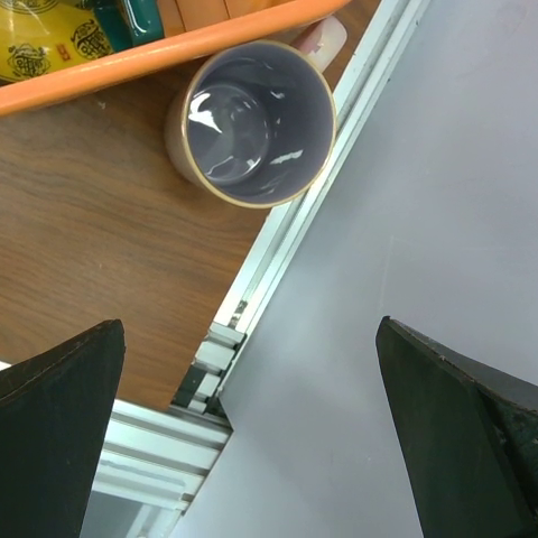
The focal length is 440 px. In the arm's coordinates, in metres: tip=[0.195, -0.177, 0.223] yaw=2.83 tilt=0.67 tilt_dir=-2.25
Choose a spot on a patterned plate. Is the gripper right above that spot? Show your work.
Patterned plate: pixel (1, 42)
Spot straight below the gripper: (178, 231)
Gap right in the image: about -0.102 m
Gap up in the image: about 0.124 m
Image right, in the arm's axes = (cos(yaw), sin(yaw)) = (cos(2.83), sin(2.83)) = (-0.952, 0.307)
Image up, in the arm's axes = (-sin(yaw), cos(yaw)) = (-0.307, -0.952)
Move = gap right * image right + gap up * image up = -0.102 * (-0.952, 0.307) + 0.124 * (-0.307, -0.952) = (0.059, -0.149) m
Target = tip + move = (0.195, -0.177) + (0.059, -0.149) = (0.254, -0.326) m
Distance to move = sqrt(0.059^2 + (-0.149)^2) = 0.160 m
Lined up (within 0.02 m)? 0.160 >= 0.02, so no
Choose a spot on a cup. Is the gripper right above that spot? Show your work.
Cup: pixel (250, 129)
Spot straight below the gripper: (178, 231)
Gap right in the image: about 0.057 m
Gap up in the image: about 0.078 m
Image right, in the arm's axes = (cos(yaw), sin(yaw)) = (cos(2.83), sin(2.83)) = (-0.952, 0.307)
Image up, in the arm's axes = (-sin(yaw), cos(yaw)) = (-0.307, -0.952)
Move = gap right * image right + gap up * image up = 0.057 * (-0.952, 0.307) + 0.078 * (-0.307, -0.952) = (-0.078, -0.057) m
Target = tip + move = (0.195, -0.177) + (-0.078, -0.057) = (0.117, -0.234) m
Distance to move = sqrt((-0.078)^2 + (-0.057)^2) = 0.097 m
Lined up (within 0.02 m)? 0.097 >= 0.02, so no
